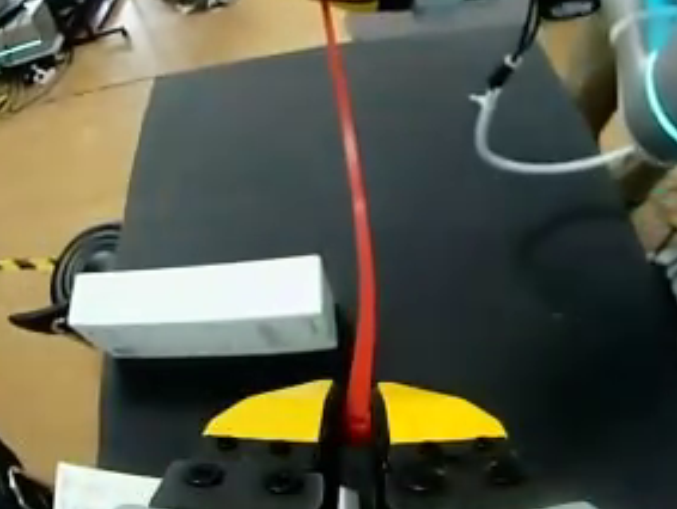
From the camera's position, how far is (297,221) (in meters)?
0.655

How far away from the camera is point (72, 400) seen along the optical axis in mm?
1393

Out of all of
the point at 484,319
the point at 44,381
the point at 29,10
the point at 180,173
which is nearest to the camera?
the point at 484,319

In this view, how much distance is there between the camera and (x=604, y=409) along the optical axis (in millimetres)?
481

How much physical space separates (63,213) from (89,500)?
5.375 ft

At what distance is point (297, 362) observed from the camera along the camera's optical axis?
561 millimetres

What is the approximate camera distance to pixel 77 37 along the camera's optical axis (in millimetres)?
2311

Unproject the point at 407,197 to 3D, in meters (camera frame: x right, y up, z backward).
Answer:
(0.090, 0.074, -0.651)

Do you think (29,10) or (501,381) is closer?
(501,381)

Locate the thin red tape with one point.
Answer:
[357,197]

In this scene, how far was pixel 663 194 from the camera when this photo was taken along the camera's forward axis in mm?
1496

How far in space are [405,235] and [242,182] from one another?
24.0 cm

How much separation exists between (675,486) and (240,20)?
8.099 feet

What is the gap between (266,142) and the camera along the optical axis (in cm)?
72.9

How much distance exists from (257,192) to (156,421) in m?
0.332

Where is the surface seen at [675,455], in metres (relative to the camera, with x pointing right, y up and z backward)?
(0.359, -0.240, -0.437)

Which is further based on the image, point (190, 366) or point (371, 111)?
point (371, 111)

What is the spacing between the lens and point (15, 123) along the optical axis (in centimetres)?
208.6
